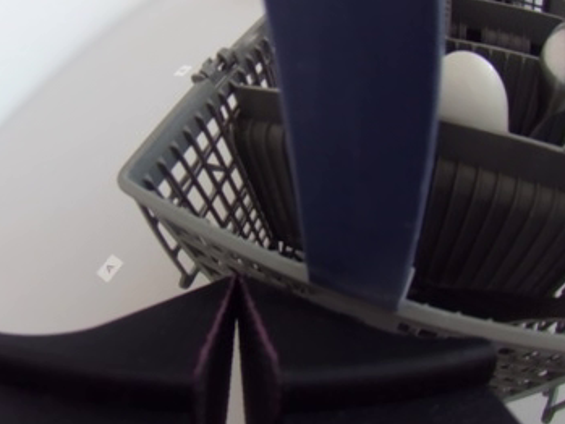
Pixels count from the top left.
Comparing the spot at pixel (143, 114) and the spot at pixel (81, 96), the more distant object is the spot at pixel (81, 96).
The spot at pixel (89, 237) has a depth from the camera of 251 millimetres.
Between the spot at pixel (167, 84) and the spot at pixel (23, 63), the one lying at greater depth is the spot at pixel (23, 63).
